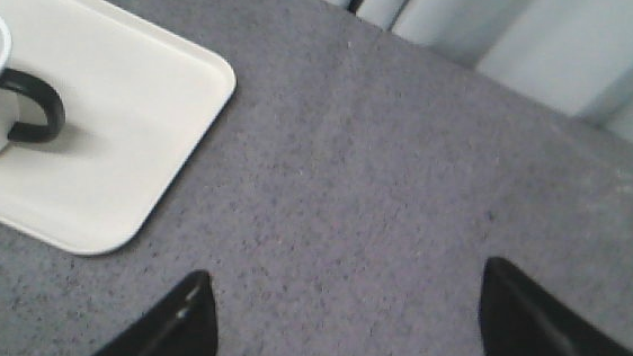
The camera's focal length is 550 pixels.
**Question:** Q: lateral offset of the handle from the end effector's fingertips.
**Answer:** left 210 mm

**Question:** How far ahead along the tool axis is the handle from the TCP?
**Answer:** 241 mm

